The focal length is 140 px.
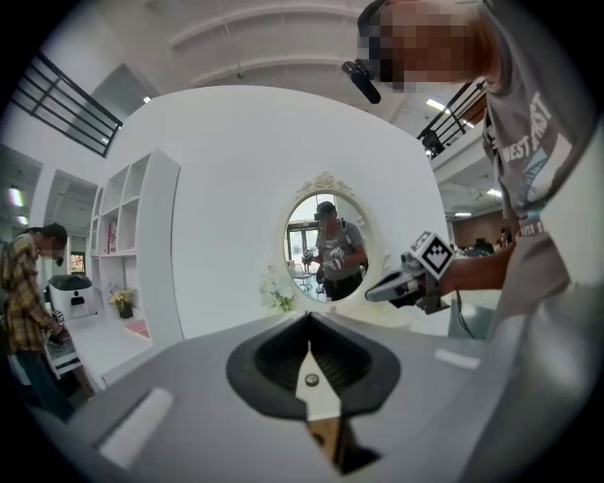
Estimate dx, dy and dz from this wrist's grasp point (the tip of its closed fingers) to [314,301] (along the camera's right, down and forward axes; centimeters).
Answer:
(4.2, 25.7, 58.0)

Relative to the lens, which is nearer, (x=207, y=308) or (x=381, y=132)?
(x=207, y=308)

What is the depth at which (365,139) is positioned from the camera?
2.650ft

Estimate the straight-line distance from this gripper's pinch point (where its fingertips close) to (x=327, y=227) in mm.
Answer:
671

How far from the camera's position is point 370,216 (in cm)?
72.9

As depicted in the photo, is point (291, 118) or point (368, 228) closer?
point (368, 228)

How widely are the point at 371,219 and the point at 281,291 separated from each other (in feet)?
1.93

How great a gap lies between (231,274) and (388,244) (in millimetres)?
887

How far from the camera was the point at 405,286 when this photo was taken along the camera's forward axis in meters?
0.24

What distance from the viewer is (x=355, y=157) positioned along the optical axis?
0.78m

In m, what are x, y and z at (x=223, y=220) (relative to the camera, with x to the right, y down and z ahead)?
(-0.467, -0.117, 0.741)

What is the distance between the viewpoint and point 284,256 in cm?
70.2

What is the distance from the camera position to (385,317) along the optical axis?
25.87 inches

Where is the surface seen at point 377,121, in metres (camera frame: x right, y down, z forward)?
(0.571, -0.939, 0.842)

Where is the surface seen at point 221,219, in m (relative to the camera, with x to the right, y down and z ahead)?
(-0.481, -0.123, 0.742)

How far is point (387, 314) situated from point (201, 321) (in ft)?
3.59

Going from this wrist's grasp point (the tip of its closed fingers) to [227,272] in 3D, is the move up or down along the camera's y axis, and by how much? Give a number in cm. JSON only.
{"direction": "down", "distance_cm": 12.0}

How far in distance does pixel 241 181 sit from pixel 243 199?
120 millimetres

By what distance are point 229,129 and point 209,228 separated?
739 millimetres

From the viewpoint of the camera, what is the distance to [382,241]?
0.73 m

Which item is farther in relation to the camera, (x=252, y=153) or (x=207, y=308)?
(x=252, y=153)

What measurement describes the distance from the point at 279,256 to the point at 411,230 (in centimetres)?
78.9

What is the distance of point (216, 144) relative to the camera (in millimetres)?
790

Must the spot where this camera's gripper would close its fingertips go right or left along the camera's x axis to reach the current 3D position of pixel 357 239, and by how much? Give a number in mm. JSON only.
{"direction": "right", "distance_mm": 276}

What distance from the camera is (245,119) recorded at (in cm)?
80.9
